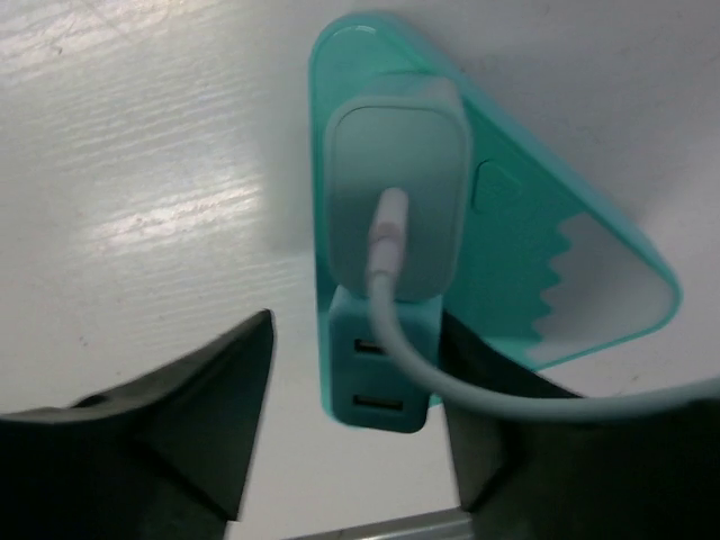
**Question:** Does the spot at (672, 518) lie beyond 2 centimetres of the camera?
**Answer:** Yes

**Question:** How far is the spot at (672, 518) from the spot at (684, 208)? Say it as you would aloud.
**Answer:** Seventeen centimetres

**Question:** Which one's nearer, the spot at (147, 172) or the spot at (278, 395)?
**Answer:** The spot at (147, 172)

**Question:** What's the depth to the spot at (412, 295)? Say it as you would aloud.
**Answer:** Eleven centimetres

**Question:** From the camera's point of view, is the spot at (296, 466) or the spot at (623, 102) farther away?
**Answer:** The spot at (296, 466)

**Question:** Give the depth of the spot at (684, 208) relative to the camera. Say it as you would aloud.
**Answer:** Eighteen centimetres

